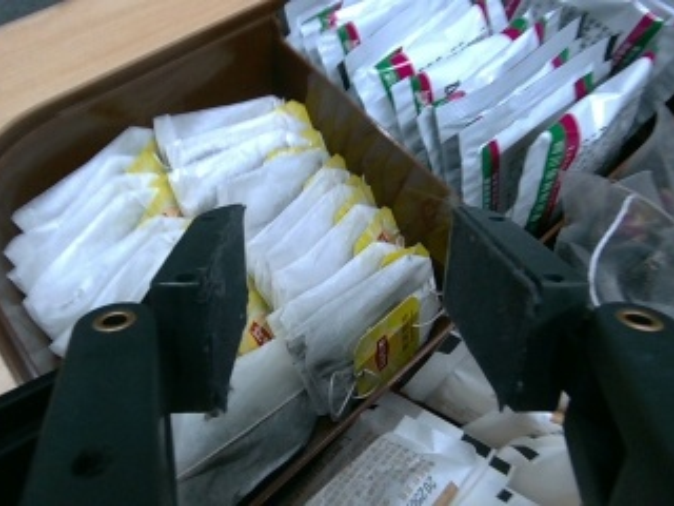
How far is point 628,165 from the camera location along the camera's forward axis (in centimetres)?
15.4

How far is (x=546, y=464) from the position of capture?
0.382 feet

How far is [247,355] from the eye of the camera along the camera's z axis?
138 mm

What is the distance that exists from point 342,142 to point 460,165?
0.150 ft

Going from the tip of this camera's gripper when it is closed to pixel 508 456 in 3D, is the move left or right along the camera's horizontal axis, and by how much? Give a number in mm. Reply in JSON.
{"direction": "right", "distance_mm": 40}

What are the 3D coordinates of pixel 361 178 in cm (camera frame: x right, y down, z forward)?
(0.9, -2.9, 17.5)

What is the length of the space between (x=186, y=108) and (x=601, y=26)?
0.16 m

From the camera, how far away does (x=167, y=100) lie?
16.1cm

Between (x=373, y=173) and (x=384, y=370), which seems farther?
(x=373, y=173)

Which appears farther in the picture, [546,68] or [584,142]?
[546,68]

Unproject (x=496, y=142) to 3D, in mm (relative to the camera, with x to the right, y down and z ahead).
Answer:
(52, -37, 153)

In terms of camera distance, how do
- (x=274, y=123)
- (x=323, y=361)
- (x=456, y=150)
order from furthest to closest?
1. (x=274, y=123)
2. (x=456, y=150)
3. (x=323, y=361)

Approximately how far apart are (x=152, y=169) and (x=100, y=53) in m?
0.11

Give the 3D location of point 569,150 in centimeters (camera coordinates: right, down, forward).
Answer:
(7.3, -3.2, 14.6)

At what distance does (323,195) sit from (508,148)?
0.07m

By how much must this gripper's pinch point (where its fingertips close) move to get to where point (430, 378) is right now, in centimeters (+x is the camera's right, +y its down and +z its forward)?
(2.4, 3.6, 2.8)

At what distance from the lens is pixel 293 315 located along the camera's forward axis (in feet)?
0.47

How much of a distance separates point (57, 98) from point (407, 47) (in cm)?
12.1

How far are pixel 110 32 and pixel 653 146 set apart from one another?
0.25 m

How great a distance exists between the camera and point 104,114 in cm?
14.8

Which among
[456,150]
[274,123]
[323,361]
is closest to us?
[323,361]

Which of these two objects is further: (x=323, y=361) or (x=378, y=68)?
(x=378, y=68)

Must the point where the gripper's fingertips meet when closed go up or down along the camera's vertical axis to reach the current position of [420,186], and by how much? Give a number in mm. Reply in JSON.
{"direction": "up", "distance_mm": 25}

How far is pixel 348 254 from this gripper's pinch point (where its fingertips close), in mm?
44

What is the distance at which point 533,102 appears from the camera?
15.9cm

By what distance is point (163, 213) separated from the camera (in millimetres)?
157

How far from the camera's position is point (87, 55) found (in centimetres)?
22.9
